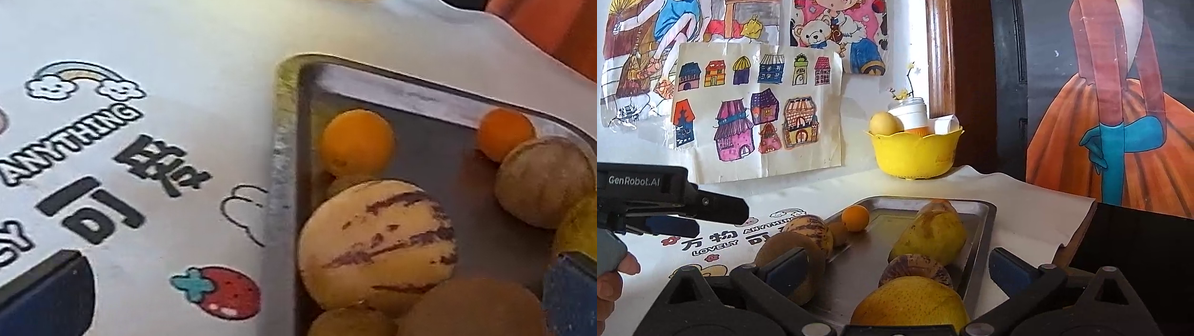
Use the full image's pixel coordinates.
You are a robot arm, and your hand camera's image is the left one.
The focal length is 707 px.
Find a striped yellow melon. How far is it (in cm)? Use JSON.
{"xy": [375, 245], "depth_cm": 21.7}
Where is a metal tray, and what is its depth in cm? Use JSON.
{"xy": [437, 170], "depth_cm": 36.3}
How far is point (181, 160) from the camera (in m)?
0.296
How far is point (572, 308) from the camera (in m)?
0.121
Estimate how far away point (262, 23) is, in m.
0.467
